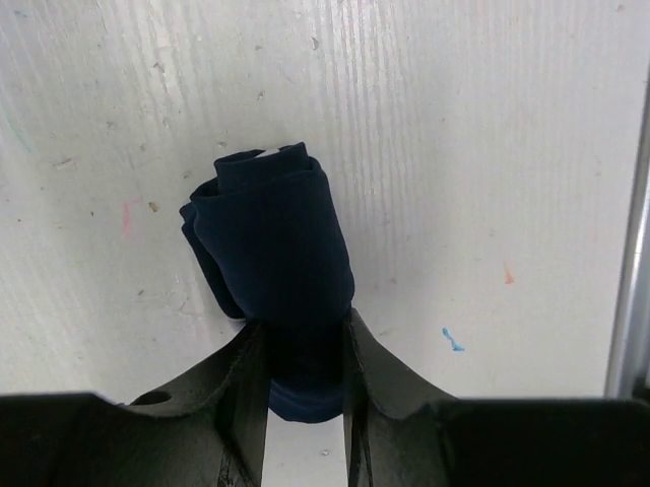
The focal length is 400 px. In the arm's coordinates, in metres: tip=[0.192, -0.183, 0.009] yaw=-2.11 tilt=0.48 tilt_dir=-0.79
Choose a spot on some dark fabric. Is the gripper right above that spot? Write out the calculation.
Dark fabric: at (260, 228)
Spot straight below the gripper: (309, 312)
Error right in the picture ≈ -0.016 m
Error up in the picture ≈ 0.042 m
Picture right, in the arm's axes = (cos(yaw), sin(yaw)) = (cos(-2.11), sin(-2.11)) = (-0.513, -0.858)
Picture up, in the arm's axes = (-sin(yaw), cos(yaw)) = (0.858, -0.513)
Move = error right × picture right + error up × picture up = -0.016 × (-0.513, -0.858) + 0.042 × (0.858, -0.513) = (0.044, -0.008) m
Goal = tip + move = (0.192, -0.183) + (0.044, -0.008) = (0.236, -0.191) m
Distance to move = √(0.044² + (-0.008)²) = 0.045 m
Lined up (within 0.02 m)? 0.045 ≥ 0.02, so no
